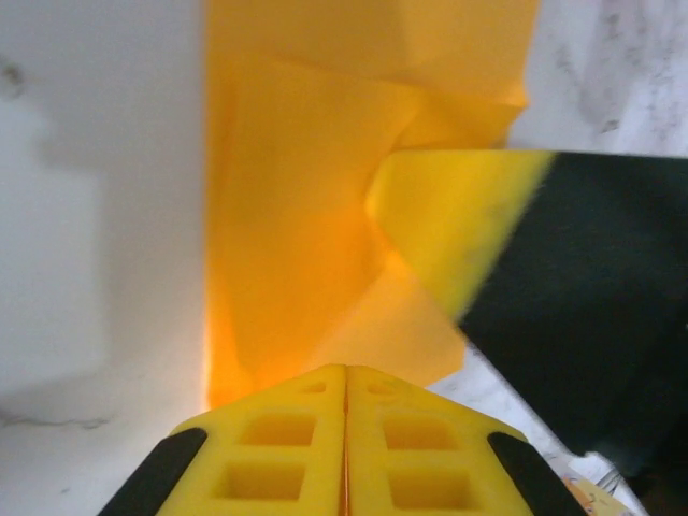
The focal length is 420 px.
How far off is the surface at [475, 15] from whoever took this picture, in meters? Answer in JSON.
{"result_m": 0.105}
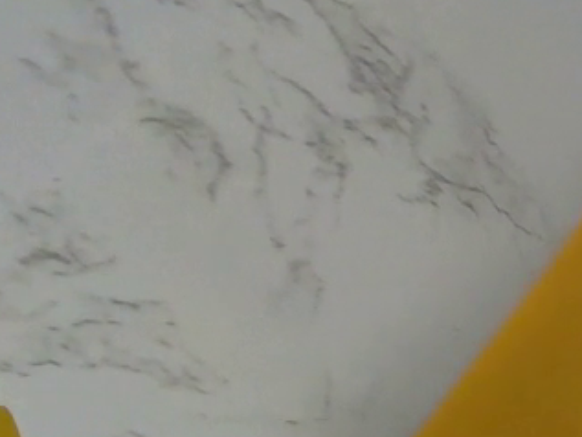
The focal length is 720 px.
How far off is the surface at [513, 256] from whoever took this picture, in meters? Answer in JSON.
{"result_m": 0.217}
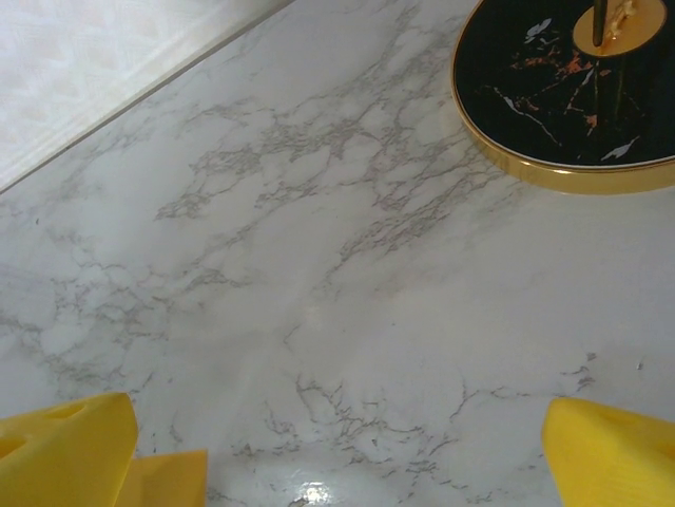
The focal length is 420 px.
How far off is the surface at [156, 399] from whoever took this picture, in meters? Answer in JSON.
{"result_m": 0.286}
